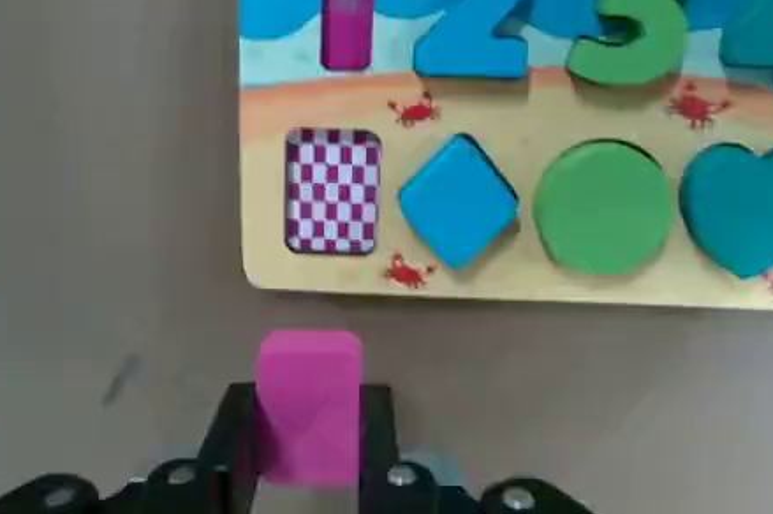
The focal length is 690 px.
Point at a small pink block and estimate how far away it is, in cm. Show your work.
Pixel: (307, 370)
Edges: (309, 331), (309, 484)
Apparent span = 484 - 331 = 153 px
True span: about 3.4 cm
Depth = focal length * true span / apparent span = 690 * 3.4 / 153 = 15.3 cm
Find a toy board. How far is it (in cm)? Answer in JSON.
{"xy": [574, 30], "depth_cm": 15.8}
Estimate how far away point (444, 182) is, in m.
0.164
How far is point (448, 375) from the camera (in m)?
0.195
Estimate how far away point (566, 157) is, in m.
0.163
